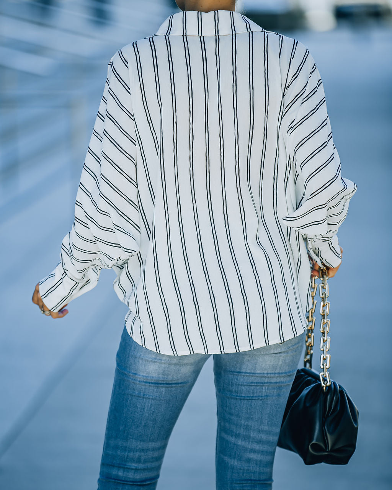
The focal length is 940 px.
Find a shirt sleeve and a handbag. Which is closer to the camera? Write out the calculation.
Shirt sleeve: pixel (102, 198), depth: about 186.5 cm
Handbag: pixel (318, 400), depth: about 208.4 cm
Comparison: 186.5 < 208.4
Closer to the camera: shirt sleeve
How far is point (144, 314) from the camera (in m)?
1.86
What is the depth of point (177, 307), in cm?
183.3
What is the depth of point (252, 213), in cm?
183.4
